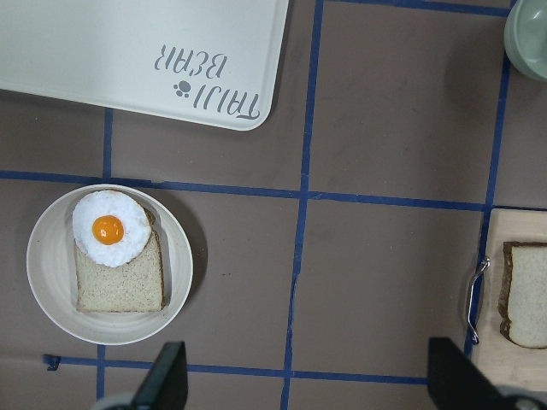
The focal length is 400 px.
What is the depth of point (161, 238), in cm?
49.9
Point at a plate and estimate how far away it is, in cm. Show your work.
Position in the image: (49, 251)
Endpoints: (26, 264), (191, 264)
Size in pixels = 191 − 26 = 165 px
True size ≈ 19.8 cm
Depth = focal length × true size / size in pixels = 400 × 19.8 / 165 = 48.0 cm
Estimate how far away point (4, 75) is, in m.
0.47
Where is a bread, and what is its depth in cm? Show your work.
Position in the image: (523, 296)
Endpoints: (522, 243), (522, 346)
Size in pixels = 346 − 243 = 103 px
True size ≈ 13.6 cm
Depth = focal length × true size / size in pixels = 400 × 13.6 / 103 = 52.8 cm
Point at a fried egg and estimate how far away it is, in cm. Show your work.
Position in the image: (111, 225)
Endpoints: (81, 199), (137, 254)
Size in pixels = √((137 − 81)² + (254 − 199)²) = 78 px
True size ≈ 9.3 cm
Depth = focal length × true size / size in pixels = 400 × 9.3 / 78 = 47.7 cm
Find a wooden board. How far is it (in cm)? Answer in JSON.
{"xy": [511, 365], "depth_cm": 52.0}
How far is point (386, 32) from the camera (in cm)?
48.0
